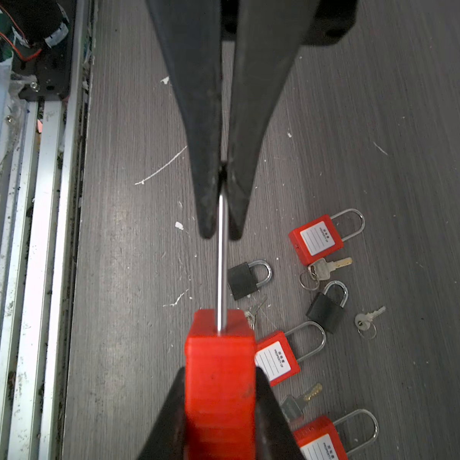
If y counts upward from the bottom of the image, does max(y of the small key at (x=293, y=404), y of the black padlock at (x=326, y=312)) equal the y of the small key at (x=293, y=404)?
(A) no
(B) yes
(A)
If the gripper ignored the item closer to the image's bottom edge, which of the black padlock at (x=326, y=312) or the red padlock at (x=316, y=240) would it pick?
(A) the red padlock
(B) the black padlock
(A)
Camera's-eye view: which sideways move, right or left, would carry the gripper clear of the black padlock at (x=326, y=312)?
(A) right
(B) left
(B)
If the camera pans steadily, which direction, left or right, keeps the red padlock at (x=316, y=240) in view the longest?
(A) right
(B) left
(A)
